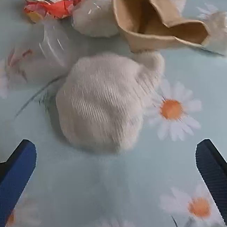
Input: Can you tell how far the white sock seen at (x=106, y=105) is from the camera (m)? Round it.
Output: ~0.14 metres
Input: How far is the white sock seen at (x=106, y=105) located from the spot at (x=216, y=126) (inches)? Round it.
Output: ~5 inches
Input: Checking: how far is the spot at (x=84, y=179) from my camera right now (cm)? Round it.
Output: ~18 centimetres
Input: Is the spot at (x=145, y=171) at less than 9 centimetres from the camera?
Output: no
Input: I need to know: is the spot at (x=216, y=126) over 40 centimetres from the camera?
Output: no
